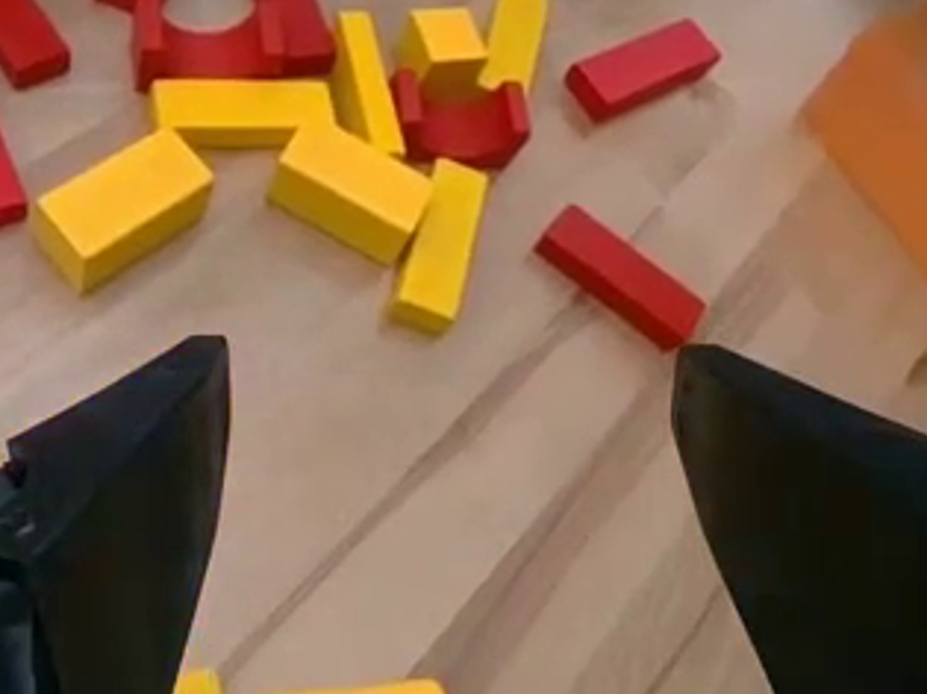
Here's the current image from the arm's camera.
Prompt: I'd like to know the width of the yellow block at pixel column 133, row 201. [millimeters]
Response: 36 millimeters

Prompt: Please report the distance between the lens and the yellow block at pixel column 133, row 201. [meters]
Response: 0.348 meters

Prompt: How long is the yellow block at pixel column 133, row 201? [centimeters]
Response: 6.6 centimeters

